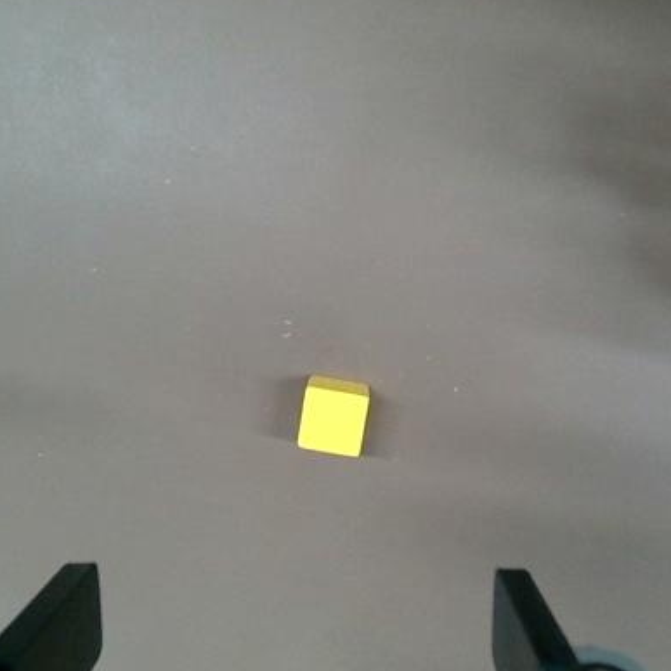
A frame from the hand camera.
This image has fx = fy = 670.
Q1. Along the approach direction, how far is the yellow block past the fingertips (mm)? Just the number.
A1. 353

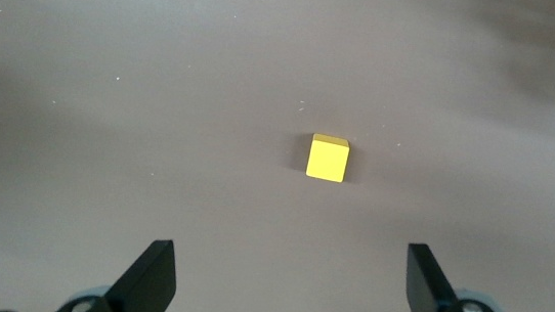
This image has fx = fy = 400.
Q2. Along the approach direction, how far is the yellow block past the fingertips (mm)? Just the number.
A2. 354

